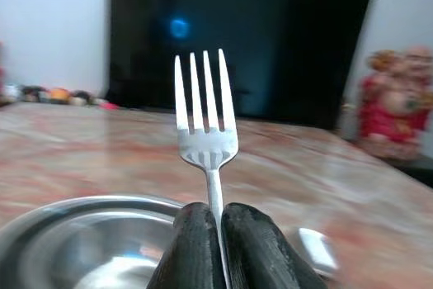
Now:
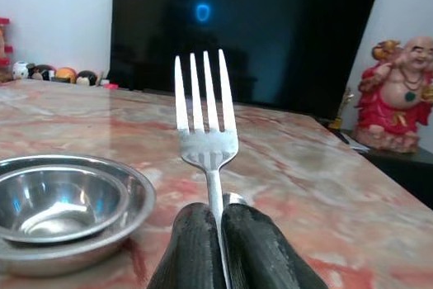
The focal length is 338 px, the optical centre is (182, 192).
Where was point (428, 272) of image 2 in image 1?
out of view
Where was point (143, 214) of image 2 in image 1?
hidden
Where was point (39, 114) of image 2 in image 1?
[49, 141]
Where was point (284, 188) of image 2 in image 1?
[339, 214]
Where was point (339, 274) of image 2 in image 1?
out of view
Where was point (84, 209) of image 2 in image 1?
[152, 263]
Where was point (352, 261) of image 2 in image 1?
out of view
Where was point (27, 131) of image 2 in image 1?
[43, 163]
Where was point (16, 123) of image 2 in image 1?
[28, 153]
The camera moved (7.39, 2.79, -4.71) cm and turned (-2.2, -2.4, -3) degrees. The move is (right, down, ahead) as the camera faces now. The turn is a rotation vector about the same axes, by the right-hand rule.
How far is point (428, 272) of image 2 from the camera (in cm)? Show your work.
Same point in image 1: out of view, so can't triangulate
Depth ≈ 32.3 cm
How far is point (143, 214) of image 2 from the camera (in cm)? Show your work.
Same point in image 1: hidden, so can't triangulate
Depth ≈ 26.6 cm
